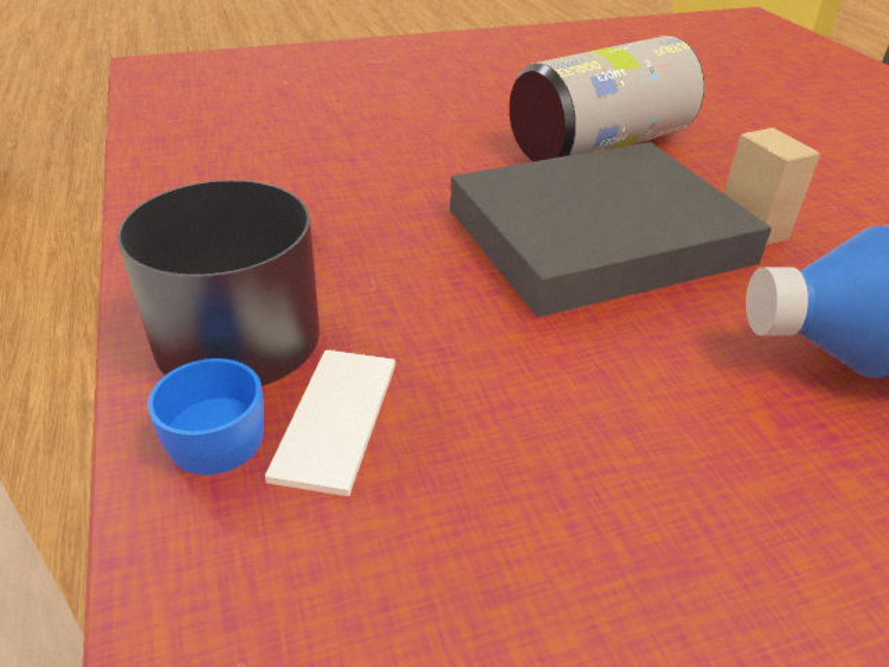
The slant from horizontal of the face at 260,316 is 89 degrees.
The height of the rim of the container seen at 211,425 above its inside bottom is 19 mm.
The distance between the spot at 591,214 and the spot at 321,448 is 199 mm.
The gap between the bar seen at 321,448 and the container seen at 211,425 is 8 mm.
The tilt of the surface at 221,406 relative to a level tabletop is 0 degrees.
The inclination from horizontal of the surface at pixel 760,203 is 90 degrees.
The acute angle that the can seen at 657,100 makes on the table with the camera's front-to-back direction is 56 degrees.
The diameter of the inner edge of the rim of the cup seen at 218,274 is 76 mm.
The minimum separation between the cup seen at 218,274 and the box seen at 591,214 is 101 mm.
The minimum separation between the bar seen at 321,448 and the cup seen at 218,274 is 7 mm.
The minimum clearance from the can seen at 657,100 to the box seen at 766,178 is 79 mm.
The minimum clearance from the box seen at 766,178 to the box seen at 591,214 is 10 mm.
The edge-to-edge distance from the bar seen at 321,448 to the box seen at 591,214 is 78 mm.
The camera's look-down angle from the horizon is 39 degrees.
